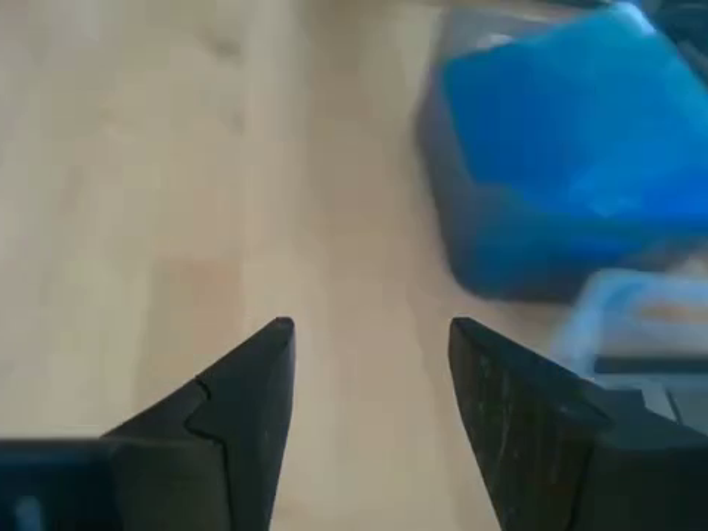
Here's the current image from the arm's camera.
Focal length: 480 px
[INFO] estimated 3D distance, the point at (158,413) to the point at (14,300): 21.6 cm
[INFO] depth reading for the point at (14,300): 22.6 cm
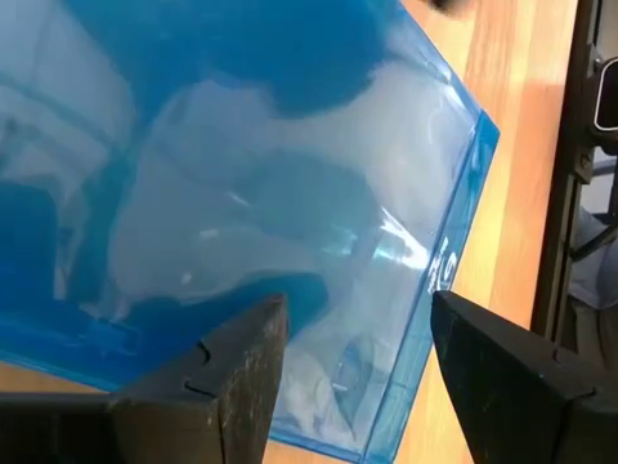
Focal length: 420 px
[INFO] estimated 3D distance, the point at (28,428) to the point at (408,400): 14.5 cm
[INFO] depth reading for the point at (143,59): 9.8 cm
